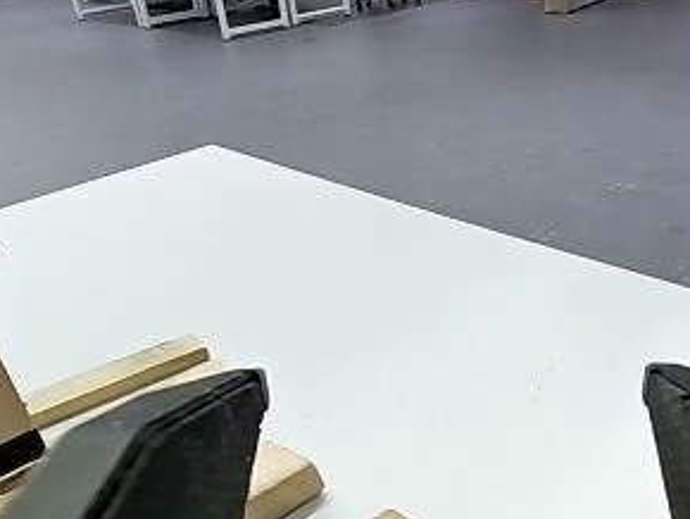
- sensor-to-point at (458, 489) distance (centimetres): 33.2
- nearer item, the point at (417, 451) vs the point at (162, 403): point at (162, 403)
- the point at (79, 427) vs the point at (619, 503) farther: point at (619, 503)
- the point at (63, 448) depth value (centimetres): 7.4
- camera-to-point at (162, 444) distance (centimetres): 7.4
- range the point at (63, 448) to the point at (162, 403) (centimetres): 1.1
